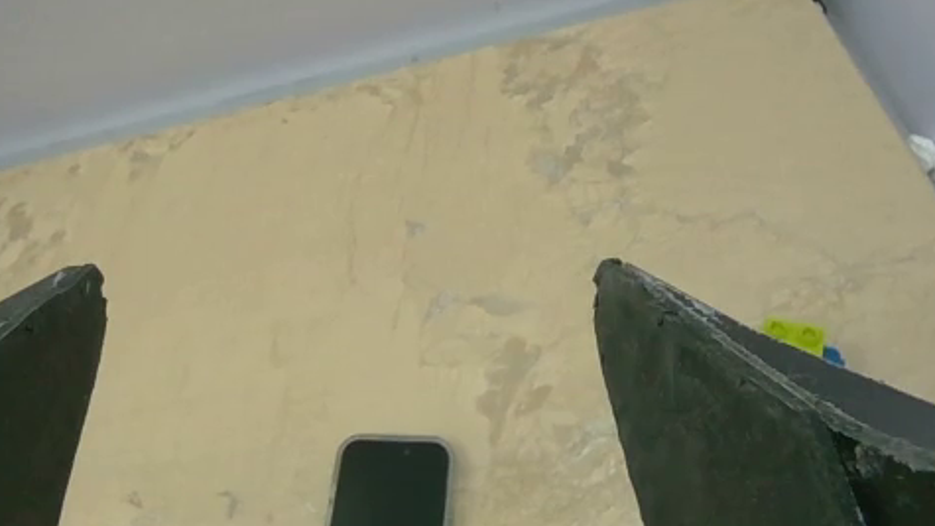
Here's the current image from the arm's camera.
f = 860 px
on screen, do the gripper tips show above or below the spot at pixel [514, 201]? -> below
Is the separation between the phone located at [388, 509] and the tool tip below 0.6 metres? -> yes
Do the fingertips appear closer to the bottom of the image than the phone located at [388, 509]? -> no
